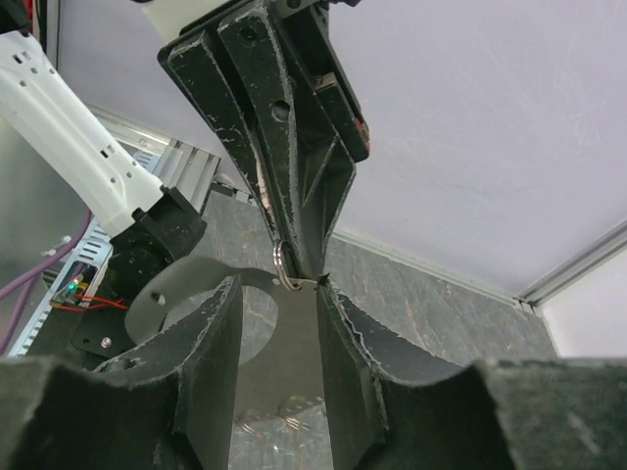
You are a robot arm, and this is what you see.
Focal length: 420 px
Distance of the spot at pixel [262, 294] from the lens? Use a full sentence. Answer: From where the picture was taken, the spot at pixel [262, 294] is about 59.5 cm away.
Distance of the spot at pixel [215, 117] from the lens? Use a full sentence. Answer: From where the picture was taken, the spot at pixel [215, 117] is about 19.2 cm away.
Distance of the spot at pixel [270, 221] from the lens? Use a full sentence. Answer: From where the picture was taken, the spot at pixel [270, 221] is about 19.2 cm away.
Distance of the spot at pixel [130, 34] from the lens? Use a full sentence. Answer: From where the picture was taken, the spot at pixel [130, 34] is about 60.0 cm away.
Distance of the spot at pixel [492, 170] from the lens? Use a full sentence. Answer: From where the picture was taken, the spot at pixel [492, 170] is about 73.7 cm away.
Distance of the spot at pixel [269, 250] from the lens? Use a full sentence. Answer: From where the picture was taken, the spot at pixel [269, 250] is about 65.7 cm away.
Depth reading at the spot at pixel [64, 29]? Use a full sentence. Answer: The spot at pixel [64, 29] is at a depth of 59.7 cm.
